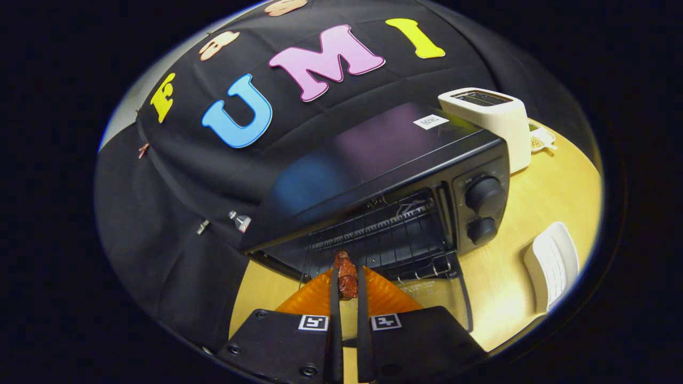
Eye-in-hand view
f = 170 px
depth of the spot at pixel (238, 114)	0.53 metres.
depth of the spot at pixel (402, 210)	0.28 metres.
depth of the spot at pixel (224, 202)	0.77 metres.
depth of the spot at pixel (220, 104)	0.49 metres.
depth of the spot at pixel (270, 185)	0.74 metres.
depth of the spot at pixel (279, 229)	0.16 metres.
